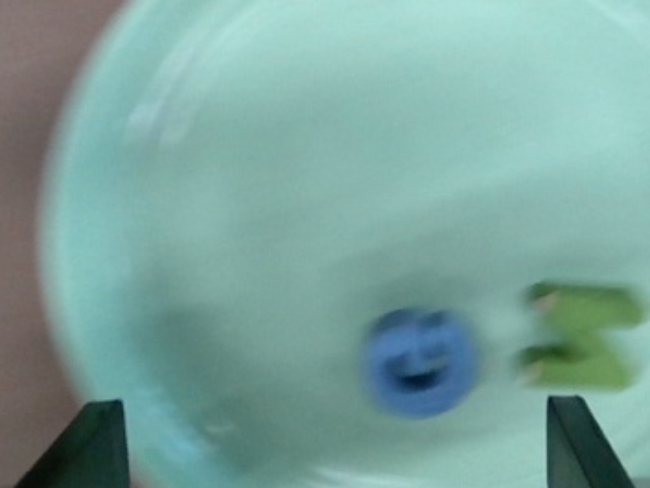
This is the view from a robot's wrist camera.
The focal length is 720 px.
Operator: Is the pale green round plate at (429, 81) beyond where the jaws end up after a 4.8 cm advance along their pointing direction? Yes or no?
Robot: No.
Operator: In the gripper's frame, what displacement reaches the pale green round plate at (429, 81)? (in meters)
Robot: Right by 0.023 m; up by 0.074 m; forward by 0.030 m.
